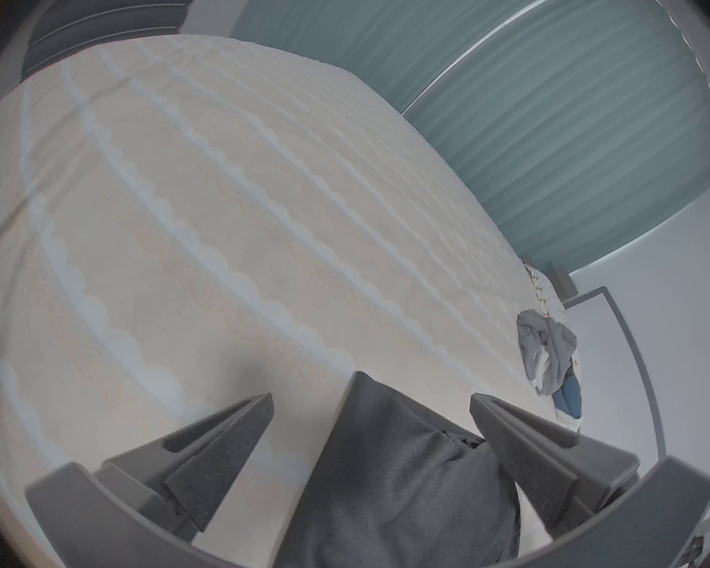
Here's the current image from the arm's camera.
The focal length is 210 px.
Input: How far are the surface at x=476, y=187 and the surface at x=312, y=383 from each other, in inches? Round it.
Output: 61 inches
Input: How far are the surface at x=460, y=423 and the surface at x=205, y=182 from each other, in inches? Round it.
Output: 13 inches
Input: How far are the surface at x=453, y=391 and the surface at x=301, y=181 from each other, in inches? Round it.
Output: 11 inches
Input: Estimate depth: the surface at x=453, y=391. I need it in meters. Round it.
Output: 0.21 meters
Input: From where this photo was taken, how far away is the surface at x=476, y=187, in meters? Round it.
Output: 1.22 meters
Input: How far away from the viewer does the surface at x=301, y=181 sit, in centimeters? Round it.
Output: 22 centimeters
